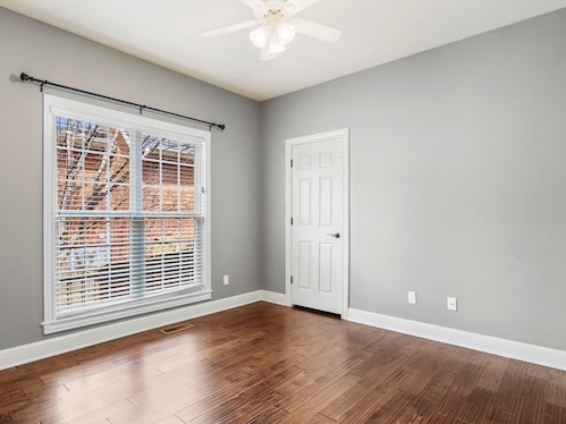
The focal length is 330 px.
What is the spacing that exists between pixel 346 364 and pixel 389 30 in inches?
111

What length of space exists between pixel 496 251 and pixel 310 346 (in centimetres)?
182

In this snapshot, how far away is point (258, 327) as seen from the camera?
349 centimetres

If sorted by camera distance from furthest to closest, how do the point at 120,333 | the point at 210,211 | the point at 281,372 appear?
the point at 210,211 > the point at 120,333 > the point at 281,372

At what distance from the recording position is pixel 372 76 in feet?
12.2

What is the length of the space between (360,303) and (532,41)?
2.81 meters

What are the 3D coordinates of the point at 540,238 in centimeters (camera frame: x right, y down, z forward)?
(204, 22, 281)

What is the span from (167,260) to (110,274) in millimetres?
638

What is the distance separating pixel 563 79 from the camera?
9.08 feet

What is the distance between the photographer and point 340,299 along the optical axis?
388 cm

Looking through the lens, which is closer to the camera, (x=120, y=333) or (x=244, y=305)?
(x=120, y=333)

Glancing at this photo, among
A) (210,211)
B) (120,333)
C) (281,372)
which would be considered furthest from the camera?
(210,211)

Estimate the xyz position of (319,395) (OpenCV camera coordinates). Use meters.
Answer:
(0.23, 1.22, 2.19)

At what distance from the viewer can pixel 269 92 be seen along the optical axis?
14.4ft

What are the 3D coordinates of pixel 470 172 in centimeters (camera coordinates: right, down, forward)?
(167, -35, 313)

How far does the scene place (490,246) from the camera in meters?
3.02

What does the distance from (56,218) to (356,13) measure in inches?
117

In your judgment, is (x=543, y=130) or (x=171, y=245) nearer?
(x=543, y=130)

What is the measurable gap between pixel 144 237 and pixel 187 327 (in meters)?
1.06

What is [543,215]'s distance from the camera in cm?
280

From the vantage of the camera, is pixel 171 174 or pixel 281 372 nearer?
pixel 281 372

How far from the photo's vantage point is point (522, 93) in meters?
2.92

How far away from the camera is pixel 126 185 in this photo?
124 inches
